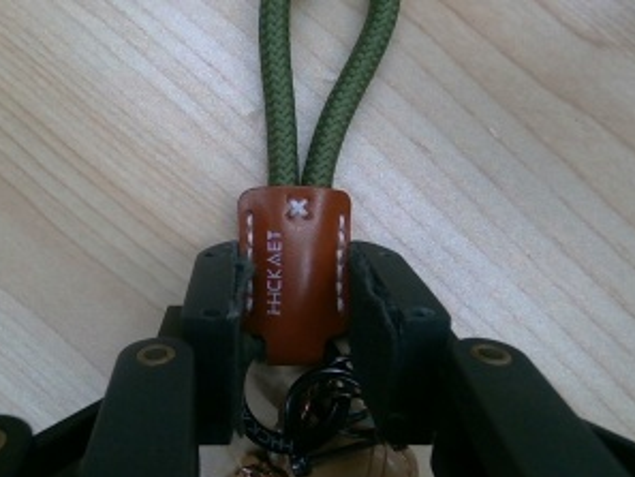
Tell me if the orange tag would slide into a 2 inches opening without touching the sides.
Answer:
yes
